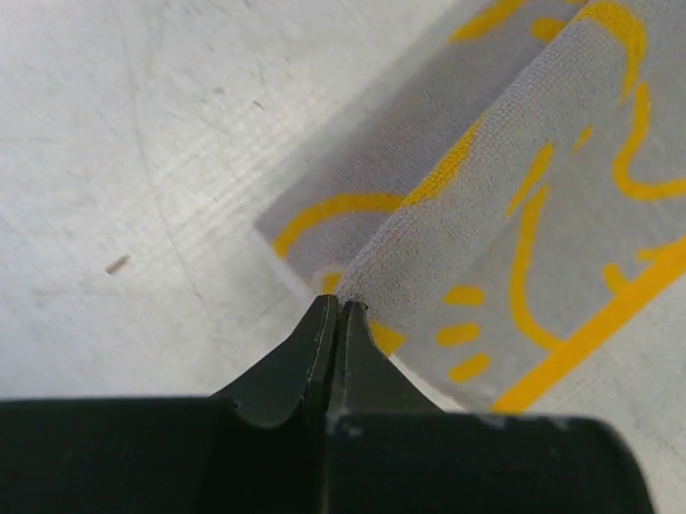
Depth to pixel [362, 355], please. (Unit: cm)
It's 9.9 centimetres away.

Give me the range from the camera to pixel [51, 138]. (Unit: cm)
Depth: 21.5 centimetres.

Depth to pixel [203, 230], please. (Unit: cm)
Somewhere near 22.7 centimetres.

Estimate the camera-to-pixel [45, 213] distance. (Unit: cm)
Roughly 22.1 centimetres.

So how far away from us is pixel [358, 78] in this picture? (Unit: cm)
21.8 centimetres, roughly.

